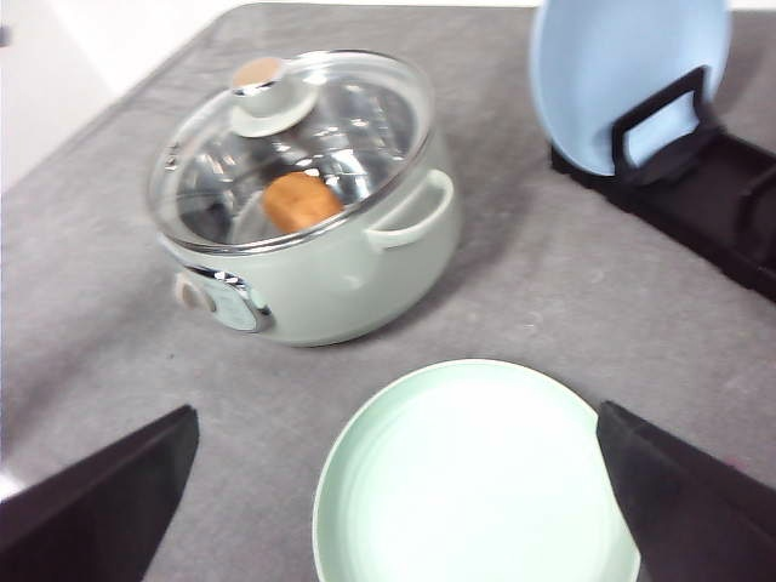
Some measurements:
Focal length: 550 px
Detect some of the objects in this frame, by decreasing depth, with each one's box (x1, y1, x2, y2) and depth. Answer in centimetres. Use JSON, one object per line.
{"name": "light green electric pot", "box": [148, 51, 462, 346], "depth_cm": 50.2}
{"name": "glass lid", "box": [148, 51, 433, 253], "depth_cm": 48.8}
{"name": "black dish rack", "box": [550, 67, 776, 302], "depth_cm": 46.4}
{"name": "light blue plate", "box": [530, 0, 730, 176], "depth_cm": 46.1}
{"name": "orange bread roll", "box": [262, 172, 343, 233], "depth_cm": 45.2}
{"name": "light green plate", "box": [313, 360, 640, 582], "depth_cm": 37.0}

